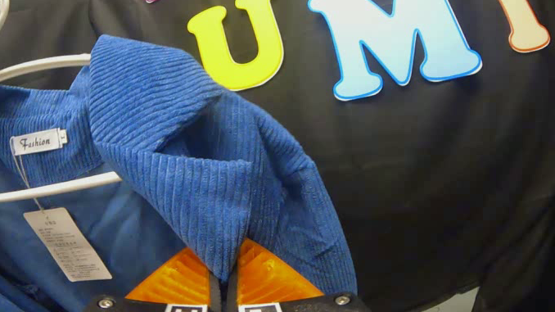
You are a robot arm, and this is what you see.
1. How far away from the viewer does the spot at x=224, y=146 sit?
About 15.5cm
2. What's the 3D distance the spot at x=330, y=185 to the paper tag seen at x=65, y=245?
About 59.2cm
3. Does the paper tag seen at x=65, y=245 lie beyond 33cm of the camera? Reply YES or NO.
NO
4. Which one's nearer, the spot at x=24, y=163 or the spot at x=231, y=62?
The spot at x=24, y=163
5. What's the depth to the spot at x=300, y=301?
About 7.9cm
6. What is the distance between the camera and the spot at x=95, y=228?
About 16.2cm
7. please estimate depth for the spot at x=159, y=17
About 78.0cm
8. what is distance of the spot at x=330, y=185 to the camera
About 66.2cm
